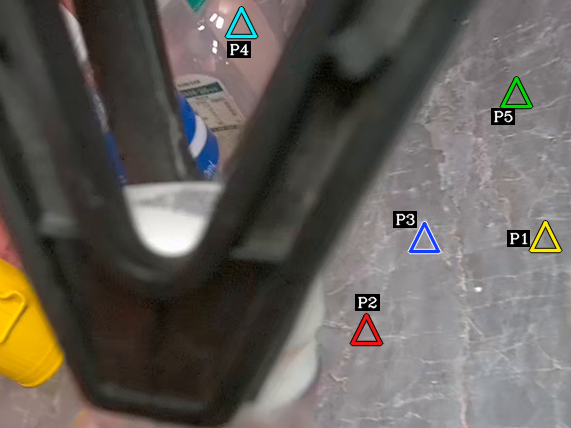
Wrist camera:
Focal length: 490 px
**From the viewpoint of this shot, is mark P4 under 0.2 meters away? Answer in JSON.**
{"result": false}

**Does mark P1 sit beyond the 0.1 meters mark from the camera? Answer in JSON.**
{"result": true}

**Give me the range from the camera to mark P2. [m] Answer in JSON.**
{"result_m": 0.304}

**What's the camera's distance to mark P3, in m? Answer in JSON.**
{"result_m": 0.323}

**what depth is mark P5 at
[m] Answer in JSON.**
{"result_m": 0.353}

